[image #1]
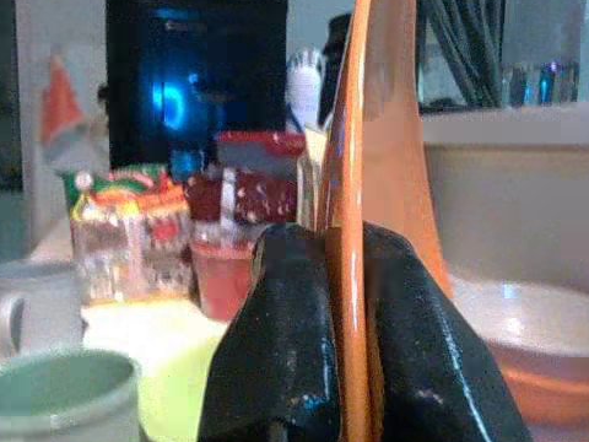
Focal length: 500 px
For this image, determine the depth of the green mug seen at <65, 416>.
about 23.3 cm
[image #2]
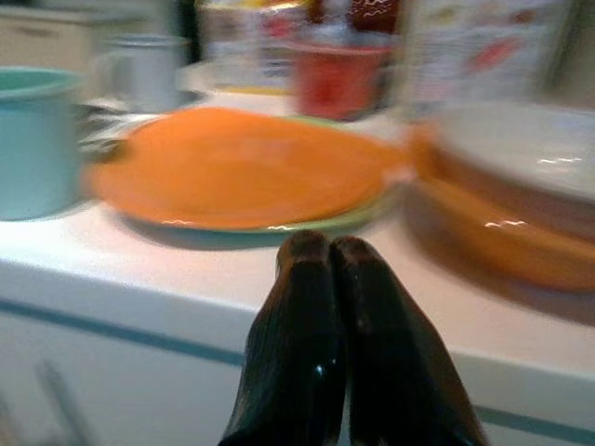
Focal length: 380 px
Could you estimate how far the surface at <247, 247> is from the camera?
about 22.4 cm
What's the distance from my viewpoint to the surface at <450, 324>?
about 17.9 cm
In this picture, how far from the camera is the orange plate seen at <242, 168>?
about 30.8 cm
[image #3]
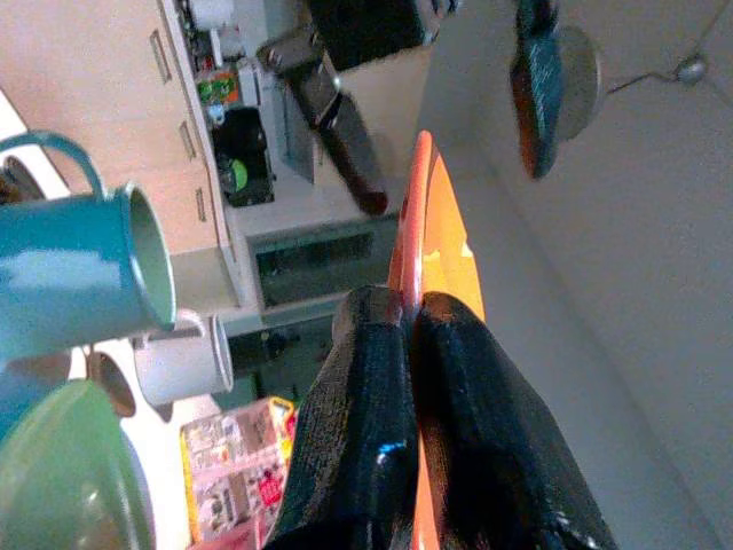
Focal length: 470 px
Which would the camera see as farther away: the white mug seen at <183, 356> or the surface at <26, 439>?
the white mug seen at <183, 356>
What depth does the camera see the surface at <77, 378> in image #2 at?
about 28.7 cm
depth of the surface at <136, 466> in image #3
about 38.4 cm
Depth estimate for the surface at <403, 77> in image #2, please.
about 44.7 cm
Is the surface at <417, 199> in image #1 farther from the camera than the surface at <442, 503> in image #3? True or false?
true
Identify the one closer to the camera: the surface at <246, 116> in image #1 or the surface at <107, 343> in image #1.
the surface at <107, 343> in image #1
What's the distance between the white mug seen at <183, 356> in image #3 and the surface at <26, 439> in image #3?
about 24.0 cm
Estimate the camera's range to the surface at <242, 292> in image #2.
about 19.3 cm
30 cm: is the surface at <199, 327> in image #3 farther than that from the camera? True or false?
true
